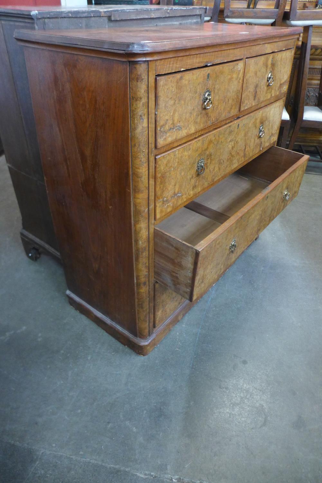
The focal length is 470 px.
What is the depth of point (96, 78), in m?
1.407
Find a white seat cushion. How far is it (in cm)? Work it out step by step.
Pixel: (251, 21)
Edge pixels: (225, 20), (274, 21)
Apparent size = sqrt((274 - 225)^2 + (21 - 20)^2) = 49 px
Actual size ≈ 34.3 cm
Depth = focal length * actual size / apparent size = 470 * 34.3 / 49 = 329.0 cm
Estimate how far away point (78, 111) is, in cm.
152.6
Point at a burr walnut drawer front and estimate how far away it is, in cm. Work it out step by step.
Pixel: (224, 222)
Edge pixels: (157, 281), (298, 153)
Apparent size = sqrt((298 - 157)^2 + (281 - 153)^2) = 190 px
Actual size ≈ 75.3 cm
Depth = focal length * actual size / apparent size = 470 * 75.3 / 190 = 186.3 cm
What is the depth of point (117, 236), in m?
1.672
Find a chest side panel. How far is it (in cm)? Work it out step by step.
Pixel: (87, 173)
Edge pixels: (70, 53), (112, 320)
Apparent size = sqrt((112 - 70)^2 + (320 - 53)^2) = 270 px
Actual size ≈ 92.8 cm
Depth = focal length * actual size / apparent size = 470 * 92.8 / 270 = 161.5 cm
